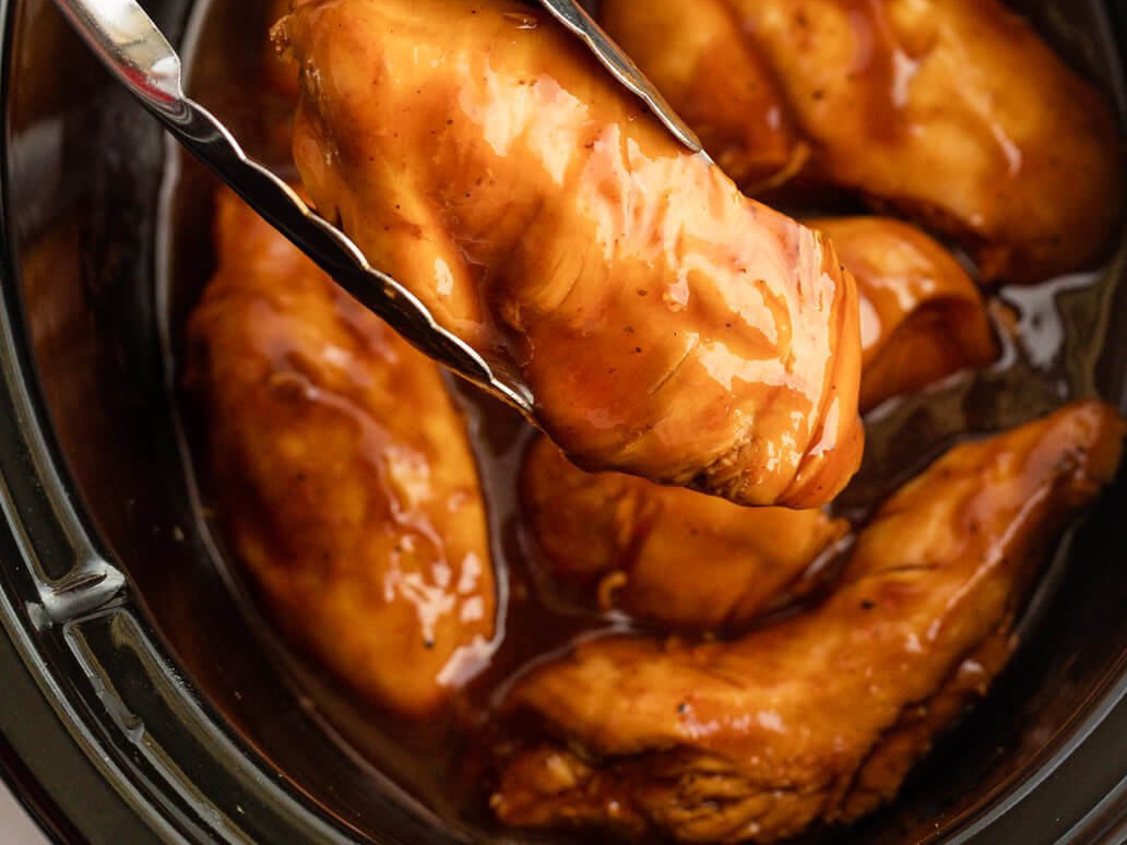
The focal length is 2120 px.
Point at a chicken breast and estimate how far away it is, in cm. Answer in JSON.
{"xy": [577, 241], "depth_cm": 39.2}
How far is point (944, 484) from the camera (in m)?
0.506
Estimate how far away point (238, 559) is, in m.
0.515
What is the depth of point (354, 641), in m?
0.493
